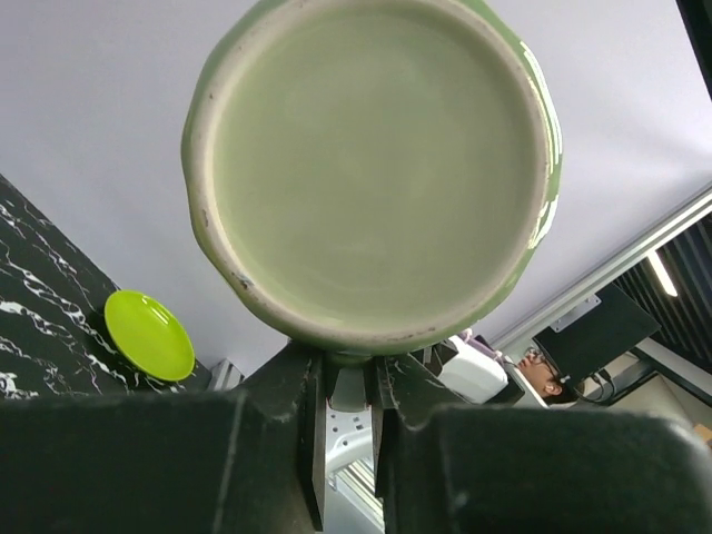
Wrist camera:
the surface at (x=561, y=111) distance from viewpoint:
687 millimeters
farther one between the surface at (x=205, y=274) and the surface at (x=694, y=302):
the surface at (x=694, y=302)
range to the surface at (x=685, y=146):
740 millimeters
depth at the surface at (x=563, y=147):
708 millimeters
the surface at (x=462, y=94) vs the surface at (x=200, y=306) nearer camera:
the surface at (x=462, y=94)
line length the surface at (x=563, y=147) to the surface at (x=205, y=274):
625 millimeters
